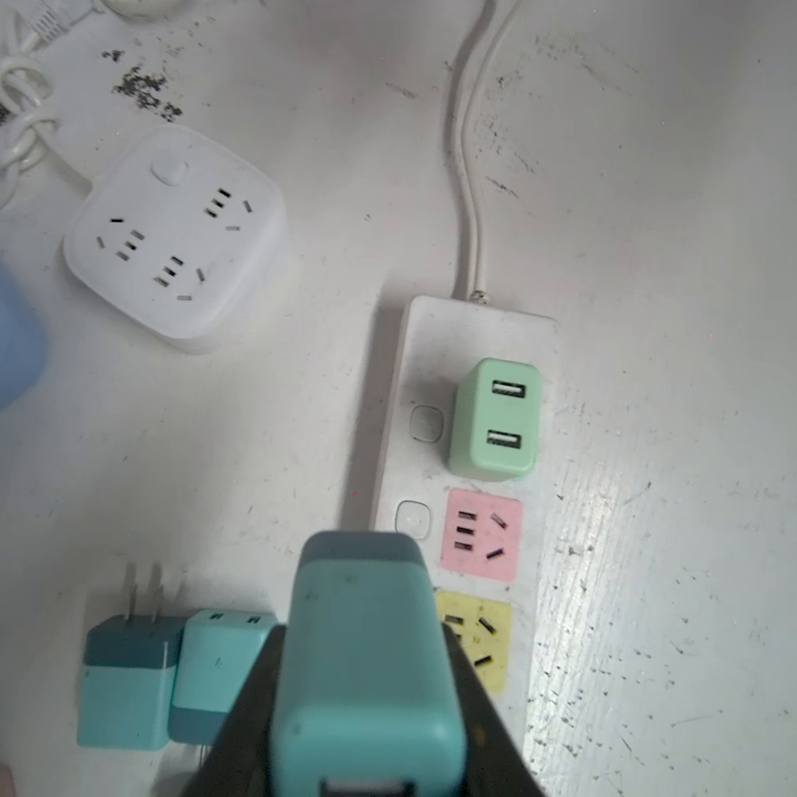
Sweeping the green adapter away from the white cube near (177,234) means moving it which way in the image, left or right?
right

From the camera's view, is it untrue that the green adapter is not to the right of the white cube near (177,234)?
yes

If you set aside whichever of the teal plug and the pink socket near (482,535) is farther from the camera, is the pink socket near (482,535) what remains?
no

Suppose the lens is sharp at the distance of the teal plug. Is the power strip blurry from being behind the focus or in front of the focus?
behind the focus

